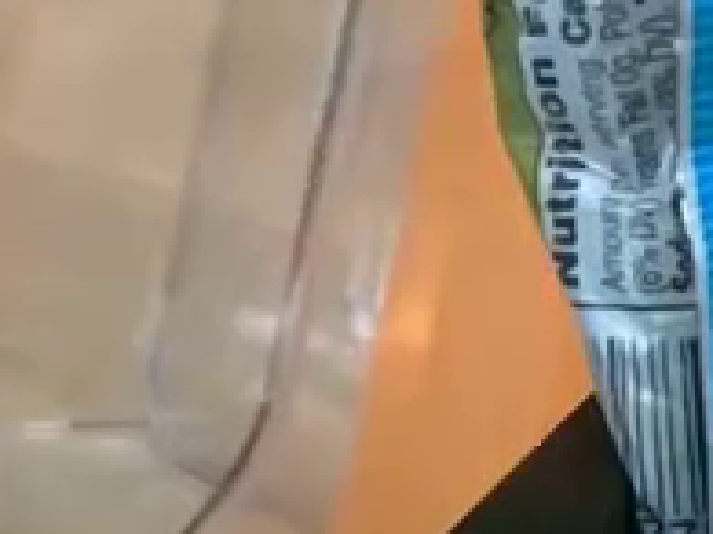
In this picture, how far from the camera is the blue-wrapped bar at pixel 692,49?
It's about 7.5 cm away.
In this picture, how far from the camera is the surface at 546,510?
It's about 7.8 cm away.
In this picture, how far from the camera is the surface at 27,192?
It's about 41.2 cm away.
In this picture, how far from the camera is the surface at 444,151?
It's about 27.4 cm away.
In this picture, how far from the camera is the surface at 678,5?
It's about 7.4 cm away.
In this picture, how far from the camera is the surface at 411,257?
It's about 27.9 cm away.
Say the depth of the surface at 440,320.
Around 27.0 cm.
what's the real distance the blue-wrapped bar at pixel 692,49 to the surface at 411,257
It comes to 20.5 cm.
